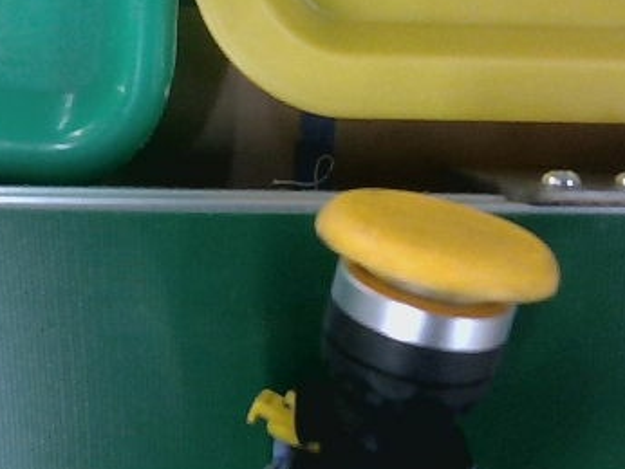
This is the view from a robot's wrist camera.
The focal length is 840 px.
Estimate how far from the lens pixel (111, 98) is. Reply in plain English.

The camera is separated from pixel (111, 98) by 199 mm.

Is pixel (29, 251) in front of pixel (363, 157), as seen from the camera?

Yep.

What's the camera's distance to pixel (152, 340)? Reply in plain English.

From where the picture was taken, pixel (152, 340) is about 159 mm away.

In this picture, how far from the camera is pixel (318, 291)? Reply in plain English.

The camera sees pixel (318, 291) at a depth of 159 mm.

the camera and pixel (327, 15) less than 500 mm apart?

Yep.

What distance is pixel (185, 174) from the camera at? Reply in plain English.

Along the camera's viewing axis, pixel (185, 174) is 225 mm out.

